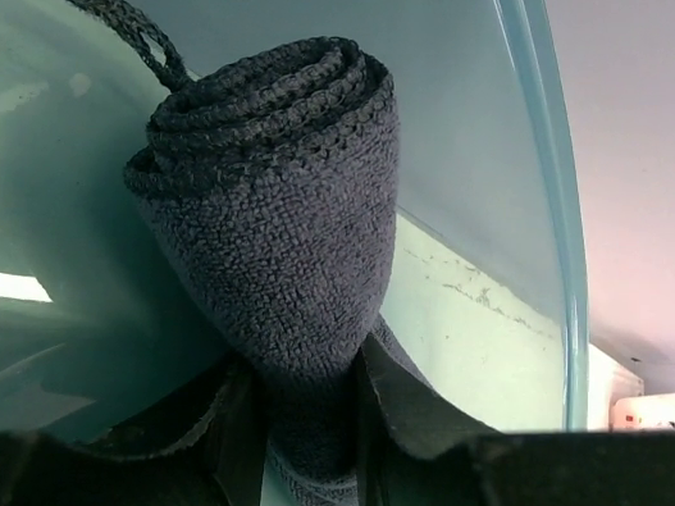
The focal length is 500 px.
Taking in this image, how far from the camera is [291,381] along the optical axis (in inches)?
4.14

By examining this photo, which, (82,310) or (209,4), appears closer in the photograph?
(82,310)

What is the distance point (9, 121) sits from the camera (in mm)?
98

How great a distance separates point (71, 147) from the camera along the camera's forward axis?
0.11 metres

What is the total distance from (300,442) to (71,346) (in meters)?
0.06

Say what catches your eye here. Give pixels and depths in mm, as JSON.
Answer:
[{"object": "rolled blue towel", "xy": [273, 213], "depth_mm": 80}]

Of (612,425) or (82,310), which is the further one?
(612,425)

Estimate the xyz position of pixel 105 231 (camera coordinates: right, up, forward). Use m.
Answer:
(-0.054, 0.005, 0.115)

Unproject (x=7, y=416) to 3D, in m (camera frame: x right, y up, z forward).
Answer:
(-0.066, -0.033, 0.099)

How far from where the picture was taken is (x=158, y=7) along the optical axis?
0.420 ft

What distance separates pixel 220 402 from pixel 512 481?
0.06 meters

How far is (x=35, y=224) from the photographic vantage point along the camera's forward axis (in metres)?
0.10

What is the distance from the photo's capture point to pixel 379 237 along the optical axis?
0.10 metres

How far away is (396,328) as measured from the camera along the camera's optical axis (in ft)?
0.73

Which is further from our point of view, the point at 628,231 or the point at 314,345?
the point at 628,231

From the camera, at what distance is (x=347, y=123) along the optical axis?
82 millimetres

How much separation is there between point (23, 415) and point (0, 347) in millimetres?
15

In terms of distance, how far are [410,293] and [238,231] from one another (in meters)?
0.16
